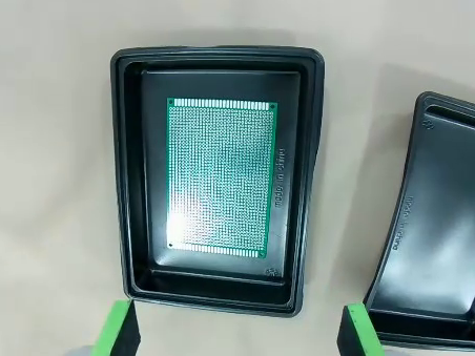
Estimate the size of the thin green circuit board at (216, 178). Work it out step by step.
Physical size ~ 11.9 cm
Edge pixels: (212, 252), (222, 99)
Size in pixels = sqrt((222 - 212)**2 + (252 - 99)**2) = 153 px
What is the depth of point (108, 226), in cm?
30.6
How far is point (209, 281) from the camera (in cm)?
29.9
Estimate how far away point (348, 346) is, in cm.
12.2
